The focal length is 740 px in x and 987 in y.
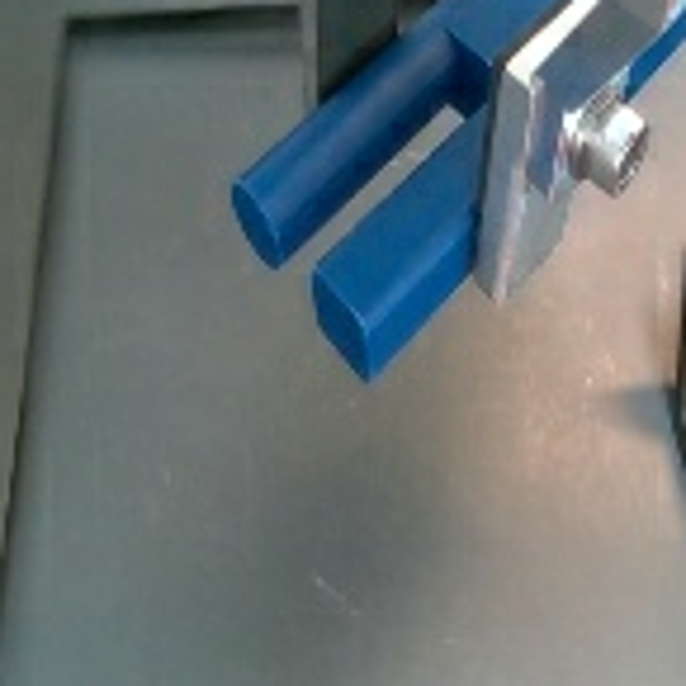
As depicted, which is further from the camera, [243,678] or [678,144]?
[678,144]

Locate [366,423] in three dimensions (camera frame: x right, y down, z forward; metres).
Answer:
(0.008, 0.019, 0.235)

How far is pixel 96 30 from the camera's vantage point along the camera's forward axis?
0.981 ft

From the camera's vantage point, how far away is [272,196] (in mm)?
145

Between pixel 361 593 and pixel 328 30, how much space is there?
4.75 inches

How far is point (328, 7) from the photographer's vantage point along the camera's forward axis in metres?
0.147

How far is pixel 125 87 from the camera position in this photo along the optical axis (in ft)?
0.946

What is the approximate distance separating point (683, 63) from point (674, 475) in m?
0.144

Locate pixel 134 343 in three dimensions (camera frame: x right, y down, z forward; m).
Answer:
(-0.068, 0.000, 0.245)

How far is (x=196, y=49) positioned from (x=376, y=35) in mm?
156

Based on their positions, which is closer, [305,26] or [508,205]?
[508,205]

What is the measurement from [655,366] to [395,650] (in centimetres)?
11.4

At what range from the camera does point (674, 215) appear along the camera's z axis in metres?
0.270

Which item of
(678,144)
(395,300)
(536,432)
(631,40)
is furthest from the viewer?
(678,144)

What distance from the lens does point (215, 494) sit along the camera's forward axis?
0.740 ft

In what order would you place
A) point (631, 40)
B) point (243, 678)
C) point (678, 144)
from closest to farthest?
point (631, 40) → point (243, 678) → point (678, 144)

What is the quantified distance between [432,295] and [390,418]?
0.097 meters

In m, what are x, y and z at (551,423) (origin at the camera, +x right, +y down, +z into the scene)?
(0.067, 0.019, 0.236)

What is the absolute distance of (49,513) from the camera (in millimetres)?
222

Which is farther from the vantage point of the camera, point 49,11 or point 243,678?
point 49,11

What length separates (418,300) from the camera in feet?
0.458

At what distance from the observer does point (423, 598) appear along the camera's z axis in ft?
0.703
